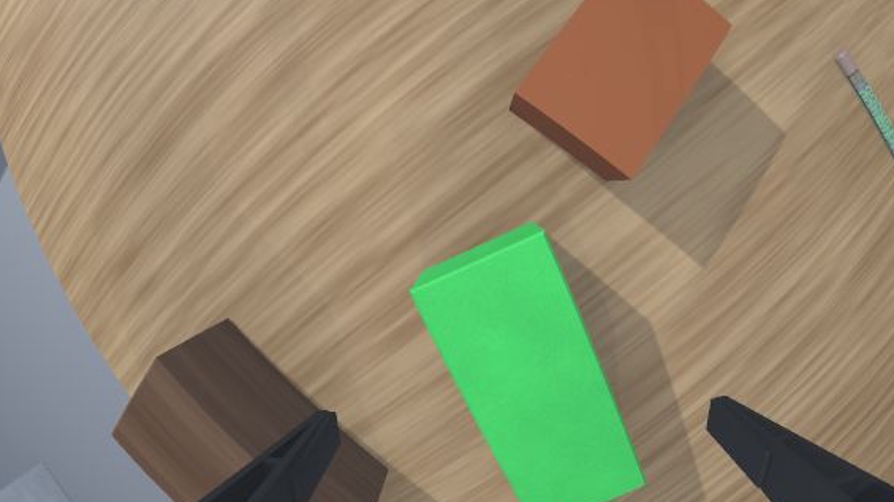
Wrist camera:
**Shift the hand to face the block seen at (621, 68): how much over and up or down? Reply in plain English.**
That's 2.7 cm right and 9.3 cm up.

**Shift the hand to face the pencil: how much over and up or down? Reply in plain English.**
That's 16.3 cm right and 8.9 cm up.

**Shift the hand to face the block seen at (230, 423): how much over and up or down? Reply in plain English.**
That's 8.7 cm left and 0.9 cm down.

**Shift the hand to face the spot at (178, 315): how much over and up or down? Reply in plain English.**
That's 13.5 cm left and 1.1 cm up.

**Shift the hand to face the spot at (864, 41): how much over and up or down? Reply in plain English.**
That's 15.9 cm right and 13.2 cm up.

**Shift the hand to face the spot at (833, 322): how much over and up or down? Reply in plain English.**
That's 13.9 cm right and 0.7 cm up.

